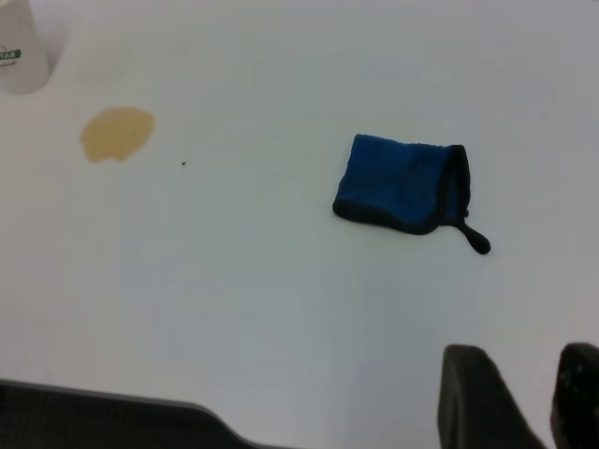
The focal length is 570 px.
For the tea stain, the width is 74 mm.
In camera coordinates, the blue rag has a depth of 572 mm.
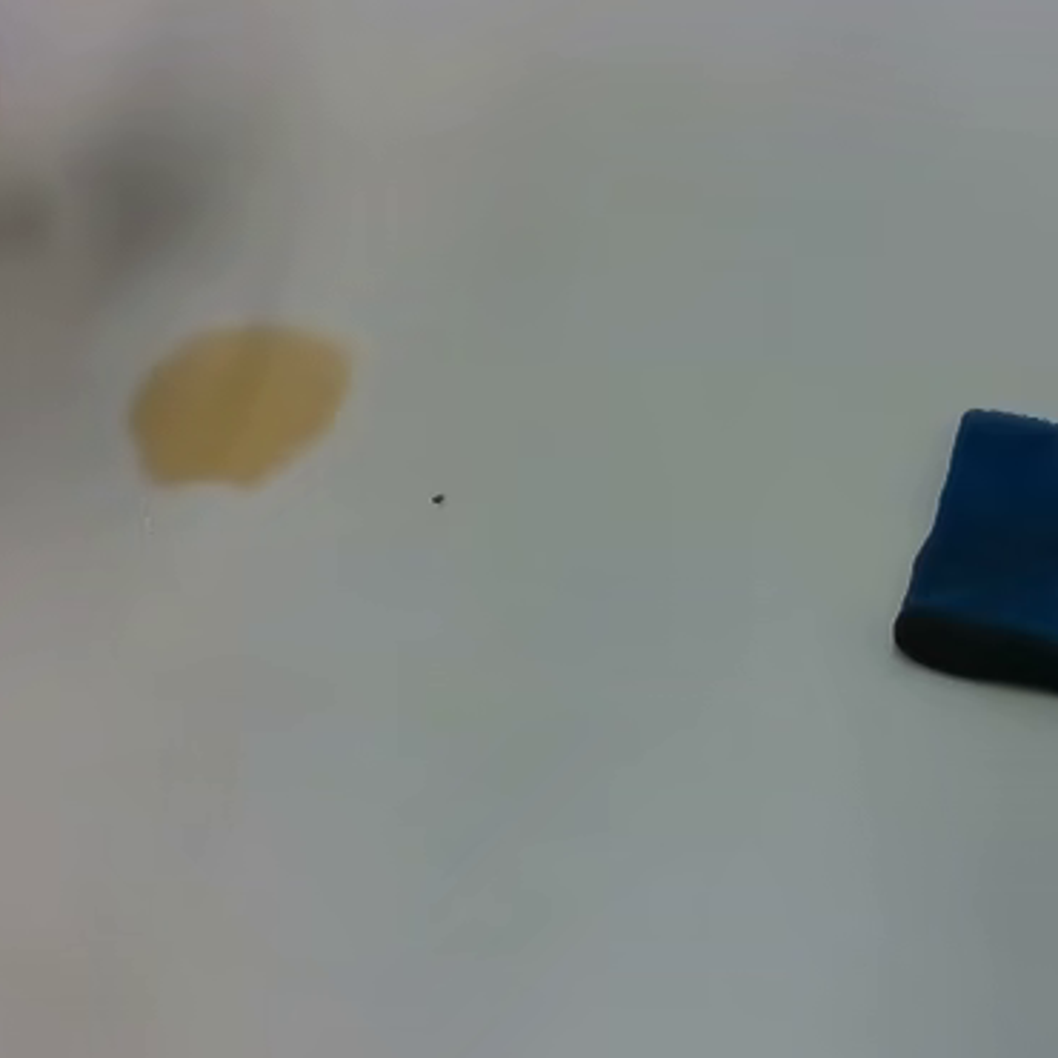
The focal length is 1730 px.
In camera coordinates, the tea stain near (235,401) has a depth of 623 mm.
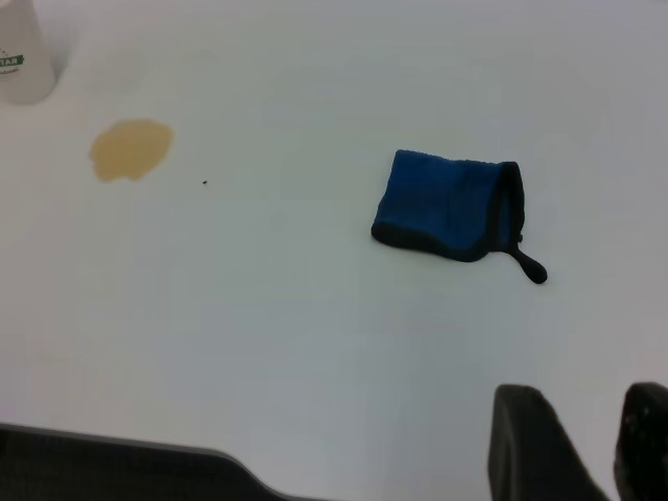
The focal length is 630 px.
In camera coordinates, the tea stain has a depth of 620 mm.
